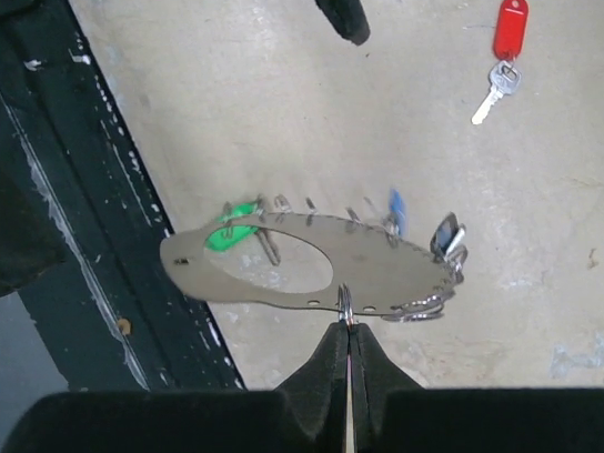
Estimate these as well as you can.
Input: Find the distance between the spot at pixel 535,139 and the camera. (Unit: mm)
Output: 366
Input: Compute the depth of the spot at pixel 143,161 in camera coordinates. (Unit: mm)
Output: 360
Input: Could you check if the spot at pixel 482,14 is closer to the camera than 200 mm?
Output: No.
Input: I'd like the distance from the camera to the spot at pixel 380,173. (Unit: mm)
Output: 365
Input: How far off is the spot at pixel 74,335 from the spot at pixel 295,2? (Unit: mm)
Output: 288
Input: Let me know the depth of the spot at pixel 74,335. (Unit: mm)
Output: 366
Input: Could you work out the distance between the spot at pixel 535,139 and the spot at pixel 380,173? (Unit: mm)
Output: 129
